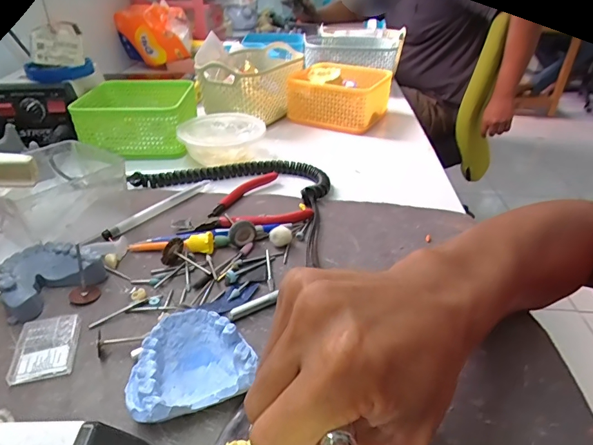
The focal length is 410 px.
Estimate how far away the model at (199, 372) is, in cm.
23.5
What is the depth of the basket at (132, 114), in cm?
54.9
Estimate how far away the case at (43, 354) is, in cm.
25.9
